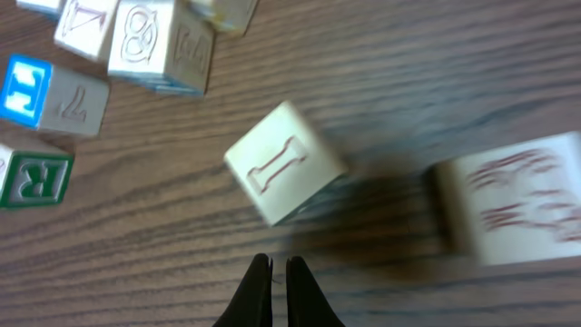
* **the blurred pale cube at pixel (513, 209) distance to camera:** 3 in.
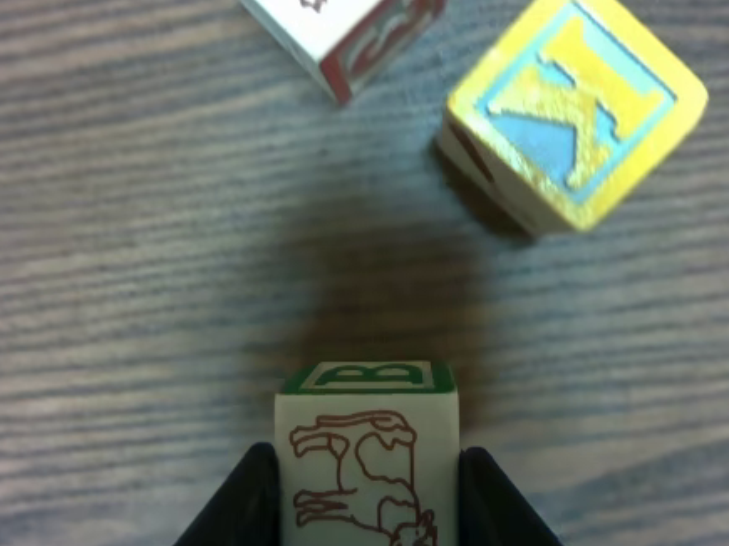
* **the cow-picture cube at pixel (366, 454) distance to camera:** 3 in.
